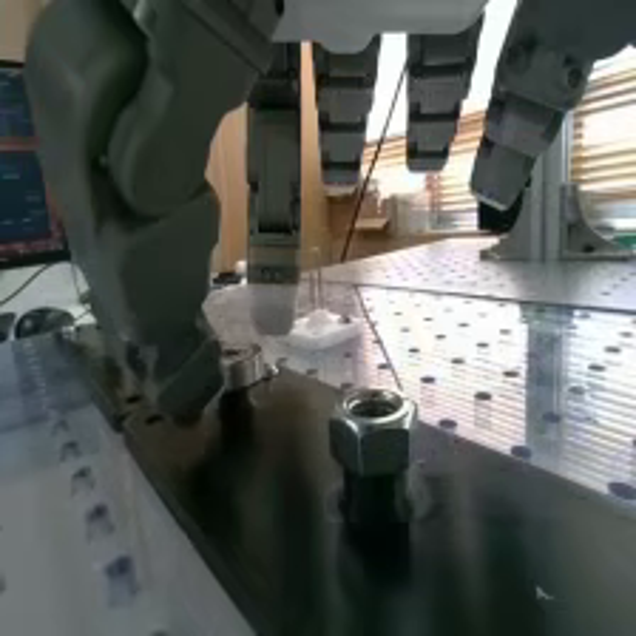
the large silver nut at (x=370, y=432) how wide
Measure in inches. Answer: 0.7
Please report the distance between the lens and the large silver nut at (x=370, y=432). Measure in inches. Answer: 3.2
